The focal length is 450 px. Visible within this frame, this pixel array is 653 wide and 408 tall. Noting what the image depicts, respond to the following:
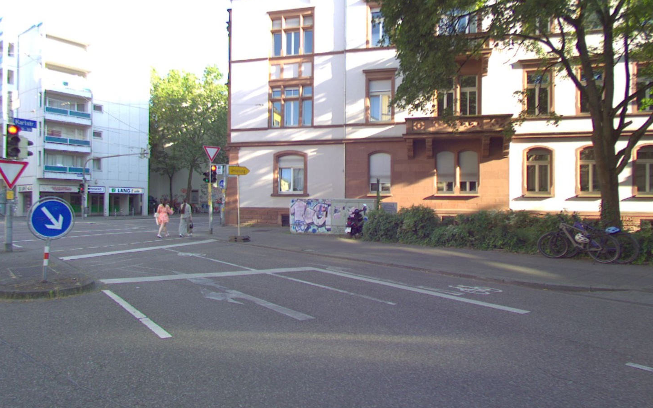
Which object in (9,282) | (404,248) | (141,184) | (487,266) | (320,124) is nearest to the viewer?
(9,282)

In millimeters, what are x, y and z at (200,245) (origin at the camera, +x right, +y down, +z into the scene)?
(-4771, 1513, 17071)

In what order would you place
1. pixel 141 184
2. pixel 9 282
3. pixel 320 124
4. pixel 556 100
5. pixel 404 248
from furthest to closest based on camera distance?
pixel 141 184 → pixel 320 124 → pixel 556 100 → pixel 404 248 → pixel 9 282

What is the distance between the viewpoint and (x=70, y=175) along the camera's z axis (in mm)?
44218

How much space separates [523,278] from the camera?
962 centimetres

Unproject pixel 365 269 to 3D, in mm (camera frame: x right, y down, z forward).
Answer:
(953, 1557, 11090)

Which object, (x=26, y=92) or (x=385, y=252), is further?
(x=26, y=92)

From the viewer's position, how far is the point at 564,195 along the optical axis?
73.3ft

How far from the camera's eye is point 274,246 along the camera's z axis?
16786 mm

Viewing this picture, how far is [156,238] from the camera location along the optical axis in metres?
19.2

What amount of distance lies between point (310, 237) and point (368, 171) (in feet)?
21.5

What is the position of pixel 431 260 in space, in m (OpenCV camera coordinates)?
(2.84, 1.50, 12.28)

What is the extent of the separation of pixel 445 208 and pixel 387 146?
14.5ft

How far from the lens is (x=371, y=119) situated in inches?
992

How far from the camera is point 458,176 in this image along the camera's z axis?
2341 cm

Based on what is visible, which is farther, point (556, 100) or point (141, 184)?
point (141, 184)

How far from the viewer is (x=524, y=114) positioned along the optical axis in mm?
18817

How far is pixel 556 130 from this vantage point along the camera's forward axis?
22.4 metres

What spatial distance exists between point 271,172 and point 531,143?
14.0 meters

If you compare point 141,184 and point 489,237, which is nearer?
point 489,237

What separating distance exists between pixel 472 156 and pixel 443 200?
106 inches

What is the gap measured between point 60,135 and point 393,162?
3717cm

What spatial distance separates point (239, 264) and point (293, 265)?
1.32 metres
